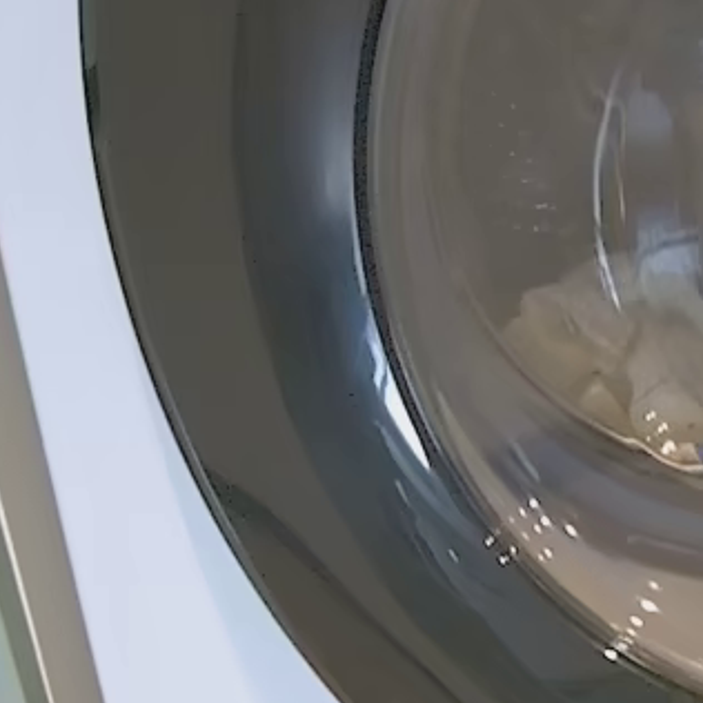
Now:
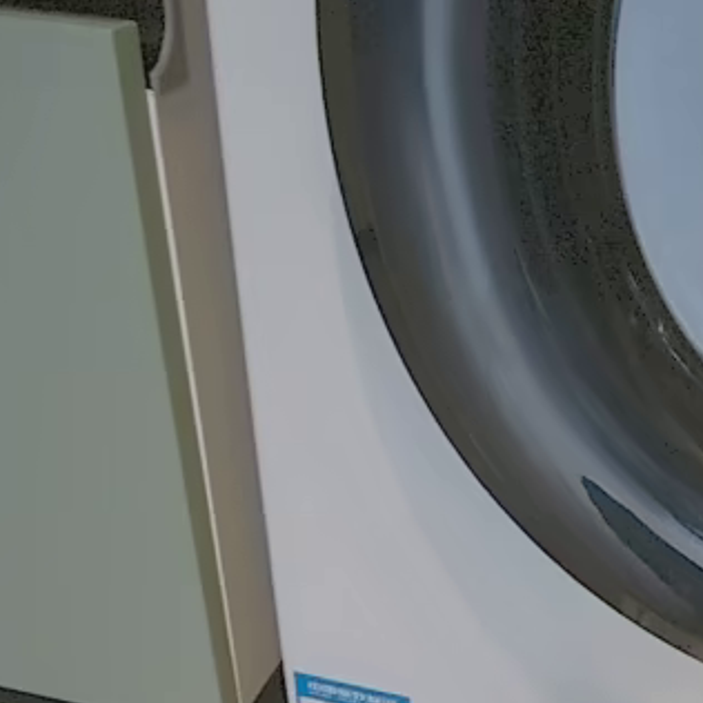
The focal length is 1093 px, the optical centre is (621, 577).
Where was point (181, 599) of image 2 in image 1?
out of view
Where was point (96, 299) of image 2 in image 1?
out of view
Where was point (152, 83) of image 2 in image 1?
out of view
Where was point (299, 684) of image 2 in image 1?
out of view
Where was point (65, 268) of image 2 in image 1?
out of view
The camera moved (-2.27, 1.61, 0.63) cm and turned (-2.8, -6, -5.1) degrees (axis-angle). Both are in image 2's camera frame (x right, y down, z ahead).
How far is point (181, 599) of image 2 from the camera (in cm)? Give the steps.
Same point in image 1: out of view, so can't triangulate
Depth by eye ~ 58.3 cm
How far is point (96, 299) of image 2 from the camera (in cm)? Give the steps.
Same point in image 1: out of view, so can't triangulate
Depth by eye ~ 47.3 cm
